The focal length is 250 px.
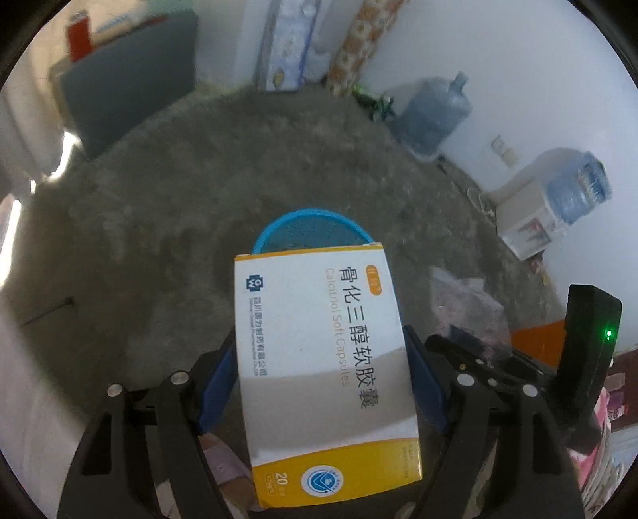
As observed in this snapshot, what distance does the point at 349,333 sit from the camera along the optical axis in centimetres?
10.1

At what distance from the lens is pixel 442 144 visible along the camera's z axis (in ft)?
3.282

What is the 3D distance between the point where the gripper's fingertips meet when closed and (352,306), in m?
0.033

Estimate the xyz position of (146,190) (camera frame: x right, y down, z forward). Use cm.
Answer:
(-52.4, -23.6, 58.8)

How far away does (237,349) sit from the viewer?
94 millimetres

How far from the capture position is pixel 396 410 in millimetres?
86

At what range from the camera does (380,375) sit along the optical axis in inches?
3.67

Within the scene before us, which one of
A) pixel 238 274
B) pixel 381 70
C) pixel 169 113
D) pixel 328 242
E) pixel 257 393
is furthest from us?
pixel 381 70

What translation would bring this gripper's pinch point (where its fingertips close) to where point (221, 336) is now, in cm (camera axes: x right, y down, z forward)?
(-23.2, 12.9, 41.1)

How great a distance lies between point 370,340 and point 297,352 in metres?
0.031

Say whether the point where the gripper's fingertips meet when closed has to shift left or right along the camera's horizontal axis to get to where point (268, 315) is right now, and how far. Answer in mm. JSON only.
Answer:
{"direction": "left", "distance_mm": 21}

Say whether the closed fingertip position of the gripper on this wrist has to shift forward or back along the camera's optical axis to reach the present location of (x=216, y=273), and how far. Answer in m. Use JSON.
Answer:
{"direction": "forward", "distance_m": 0.456}

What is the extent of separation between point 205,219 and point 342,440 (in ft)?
2.176

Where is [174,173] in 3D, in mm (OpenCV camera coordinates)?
(-451, -295, 635)

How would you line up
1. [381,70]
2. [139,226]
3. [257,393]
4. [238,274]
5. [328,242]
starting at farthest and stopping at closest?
[381,70], [139,226], [328,242], [238,274], [257,393]

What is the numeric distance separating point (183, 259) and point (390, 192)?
0.730 m

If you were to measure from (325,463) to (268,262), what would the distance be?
9.1 cm

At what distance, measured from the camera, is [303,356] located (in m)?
0.095

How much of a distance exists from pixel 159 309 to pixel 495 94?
1555 mm

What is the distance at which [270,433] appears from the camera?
78 mm

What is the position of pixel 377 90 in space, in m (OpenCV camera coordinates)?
(0.309, -0.937, 1.029)

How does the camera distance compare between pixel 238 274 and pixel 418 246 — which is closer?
pixel 238 274

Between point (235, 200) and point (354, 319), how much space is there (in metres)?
0.655

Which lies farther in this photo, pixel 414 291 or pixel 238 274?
pixel 414 291

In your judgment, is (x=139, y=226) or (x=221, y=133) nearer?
(x=139, y=226)

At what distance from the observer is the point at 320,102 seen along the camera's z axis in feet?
3.163

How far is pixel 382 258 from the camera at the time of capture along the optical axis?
120 mm
